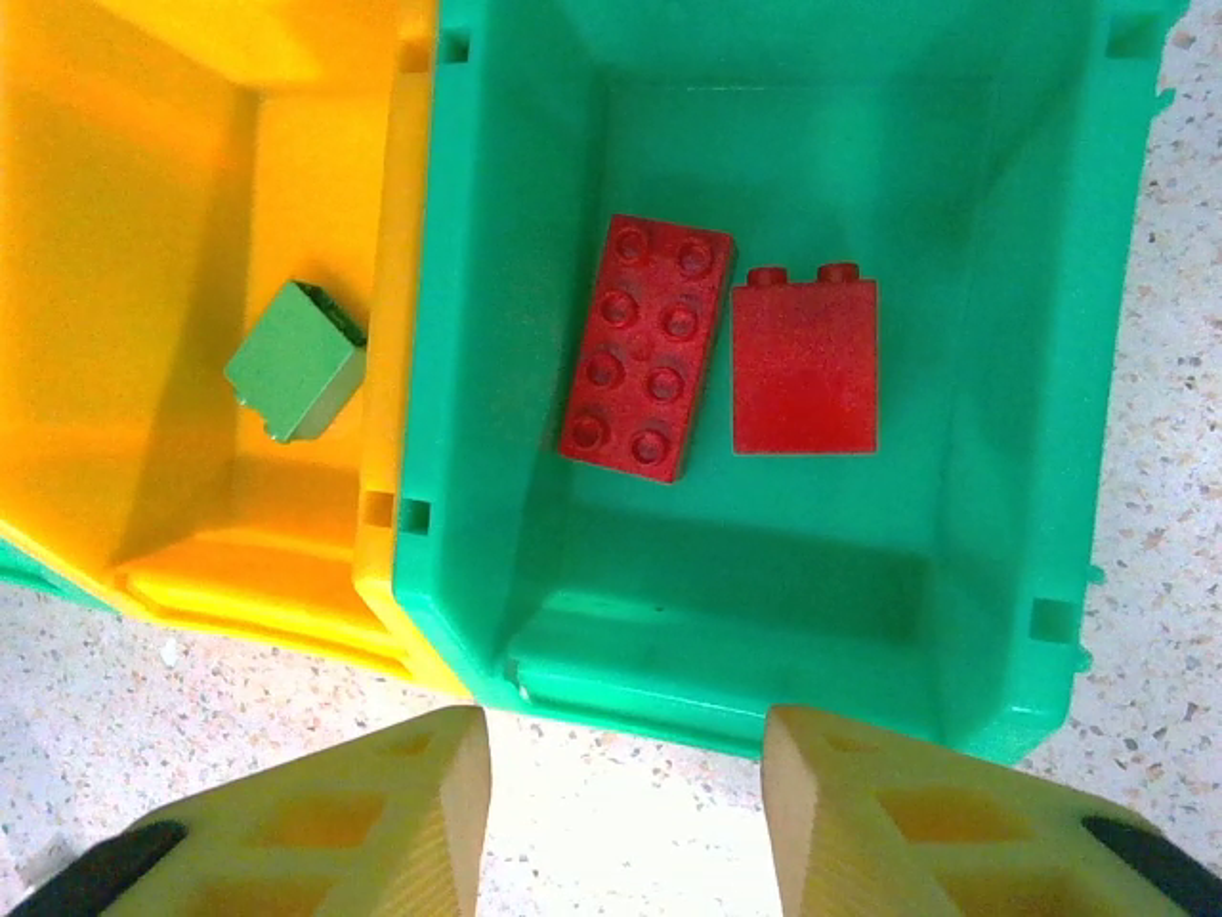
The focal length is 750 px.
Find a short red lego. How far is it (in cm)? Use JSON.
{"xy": [804, 367], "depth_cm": 16.7}
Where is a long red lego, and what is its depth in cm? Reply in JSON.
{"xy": [650, 350], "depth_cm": 18.9}
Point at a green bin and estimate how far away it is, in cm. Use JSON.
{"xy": [995, 381], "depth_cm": 14.6}
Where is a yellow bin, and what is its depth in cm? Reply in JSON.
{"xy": [172, 518], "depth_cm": 23.0}
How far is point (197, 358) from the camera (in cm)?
23.1
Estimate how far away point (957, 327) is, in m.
0.187
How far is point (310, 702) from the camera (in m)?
0.253
